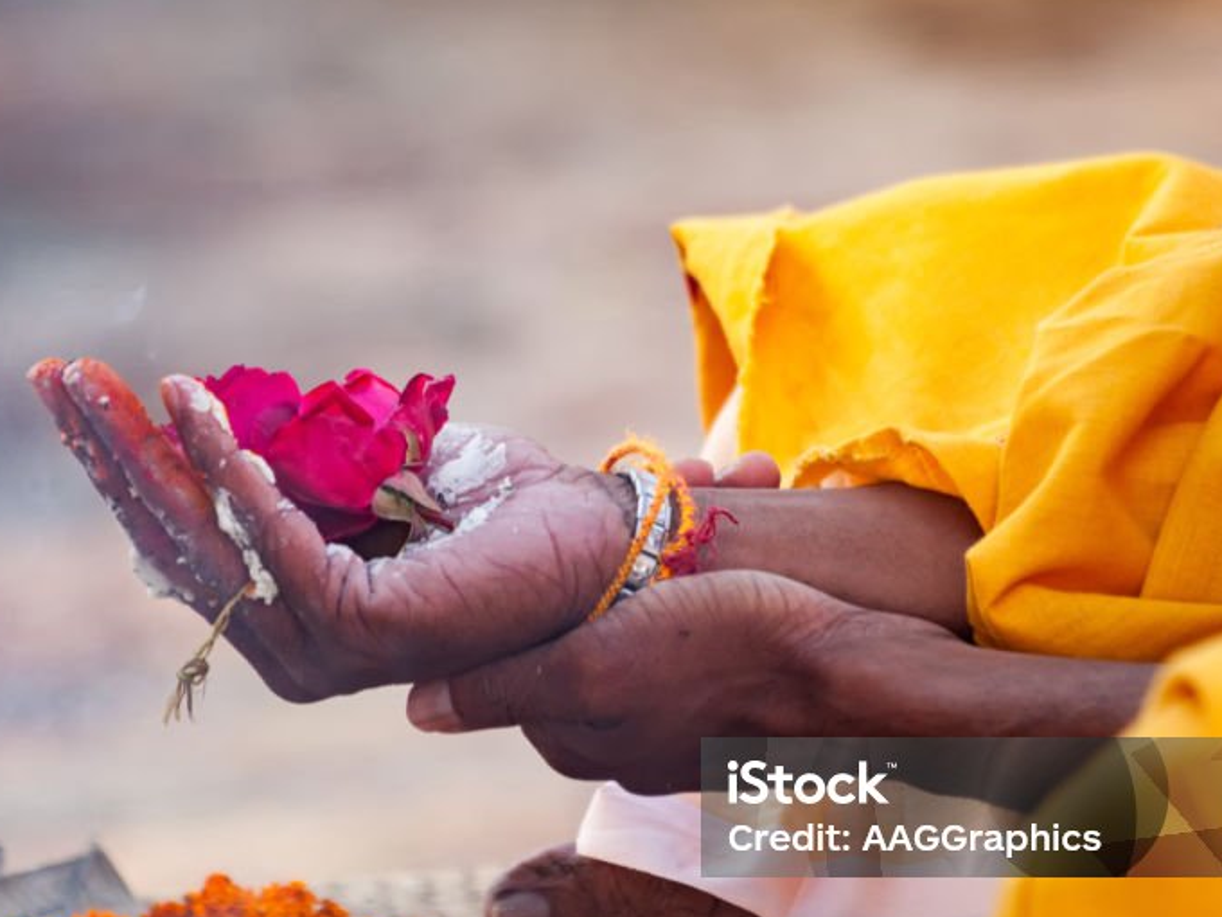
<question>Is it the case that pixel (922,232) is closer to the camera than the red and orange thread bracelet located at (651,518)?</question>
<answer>no</answer>
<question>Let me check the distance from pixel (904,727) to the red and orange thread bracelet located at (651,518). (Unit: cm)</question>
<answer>15.1 centimetres</answer>
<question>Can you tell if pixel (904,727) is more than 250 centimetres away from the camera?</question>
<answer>no</answer>
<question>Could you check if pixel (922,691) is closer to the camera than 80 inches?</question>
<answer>yes</answer>
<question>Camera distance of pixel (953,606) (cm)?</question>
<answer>129.5 centimetres</answer>
